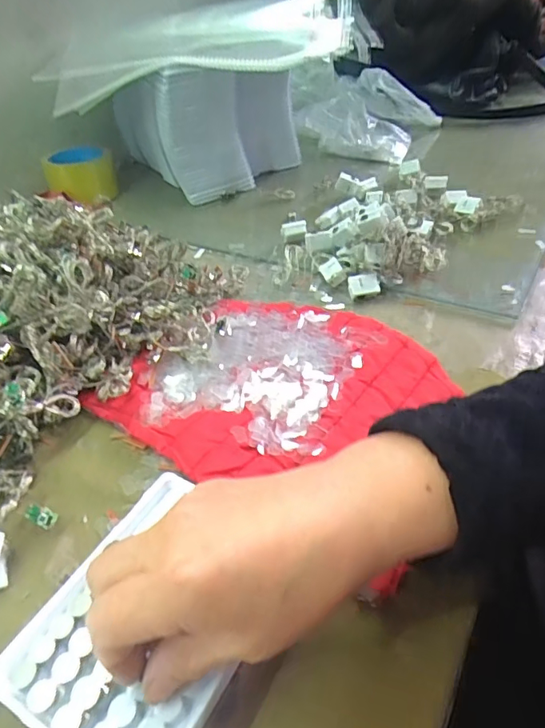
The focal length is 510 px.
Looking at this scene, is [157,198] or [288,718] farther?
[157,198]

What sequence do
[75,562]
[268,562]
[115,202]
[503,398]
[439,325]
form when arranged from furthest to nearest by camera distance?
1. [115,202]
2. [439,325]
3. [75,562]
4. [503,398]
5. [268,562]

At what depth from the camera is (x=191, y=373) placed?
1.313 ft

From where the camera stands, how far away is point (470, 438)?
0.212 meters

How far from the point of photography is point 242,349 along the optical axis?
419 millimetres

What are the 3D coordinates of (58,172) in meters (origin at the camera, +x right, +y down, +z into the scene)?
(-0.283, -0.254, 0.676)

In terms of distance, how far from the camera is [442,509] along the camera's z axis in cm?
20.3

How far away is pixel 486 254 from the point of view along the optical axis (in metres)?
0.505

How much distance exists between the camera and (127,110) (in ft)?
2.422

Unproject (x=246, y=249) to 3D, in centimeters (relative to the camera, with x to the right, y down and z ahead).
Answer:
(-2.9, -12.6, 56.1)

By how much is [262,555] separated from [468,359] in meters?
0.263

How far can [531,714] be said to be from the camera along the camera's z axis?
32.3 centimetres

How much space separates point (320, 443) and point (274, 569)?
6.26 inches

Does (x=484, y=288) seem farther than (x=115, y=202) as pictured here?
No

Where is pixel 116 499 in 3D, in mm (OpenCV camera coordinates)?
(-101, 87, 328)

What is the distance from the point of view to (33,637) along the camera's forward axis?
0.787ft

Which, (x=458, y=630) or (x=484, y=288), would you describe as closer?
(x=458, y=630)

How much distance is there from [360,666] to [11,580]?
0.659 feet

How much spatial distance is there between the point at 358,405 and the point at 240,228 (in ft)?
1.016

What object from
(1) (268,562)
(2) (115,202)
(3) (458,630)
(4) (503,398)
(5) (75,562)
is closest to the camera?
(1) (268,562)

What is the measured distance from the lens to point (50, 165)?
26.72 inches

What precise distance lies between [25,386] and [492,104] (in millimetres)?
774
